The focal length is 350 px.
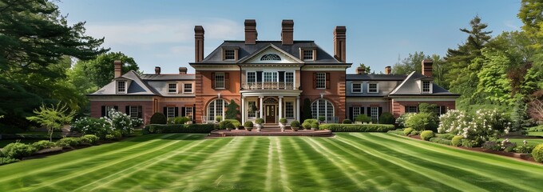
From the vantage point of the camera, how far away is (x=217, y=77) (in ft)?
128

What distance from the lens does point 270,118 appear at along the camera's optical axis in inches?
1513

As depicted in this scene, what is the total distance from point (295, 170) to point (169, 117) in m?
34.0

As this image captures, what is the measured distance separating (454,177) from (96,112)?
131ft

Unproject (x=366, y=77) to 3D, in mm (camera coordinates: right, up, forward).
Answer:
(12008, 2381, 44781)

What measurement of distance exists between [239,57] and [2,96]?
22033mm

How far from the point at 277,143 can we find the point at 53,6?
29.7 m

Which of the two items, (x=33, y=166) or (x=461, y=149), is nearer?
(x=33, y=166)

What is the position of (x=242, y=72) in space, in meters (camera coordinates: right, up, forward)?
(-3.15, 2.54, 38.09)

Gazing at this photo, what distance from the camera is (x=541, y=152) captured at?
13.8 meters

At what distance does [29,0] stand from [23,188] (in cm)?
2376

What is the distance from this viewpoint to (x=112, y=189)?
31.3 ft

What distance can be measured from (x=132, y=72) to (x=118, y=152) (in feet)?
93.9

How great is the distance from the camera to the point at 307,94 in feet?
129

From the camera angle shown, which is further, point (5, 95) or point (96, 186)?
point (5, 95)

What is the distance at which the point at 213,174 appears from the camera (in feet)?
38.3

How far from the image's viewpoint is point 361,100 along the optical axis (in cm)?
4203

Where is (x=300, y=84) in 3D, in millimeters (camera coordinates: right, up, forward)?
(3193, 1268, 38656)

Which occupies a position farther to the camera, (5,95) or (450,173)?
(5,95)

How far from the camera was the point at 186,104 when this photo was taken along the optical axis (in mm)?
43188

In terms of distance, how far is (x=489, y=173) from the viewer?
38.4ft

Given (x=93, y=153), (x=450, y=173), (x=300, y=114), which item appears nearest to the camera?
(x=450, y=173)

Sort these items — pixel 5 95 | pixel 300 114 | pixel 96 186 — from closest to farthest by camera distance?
pixel 96 186
pixel 5 95
pixel 300 114
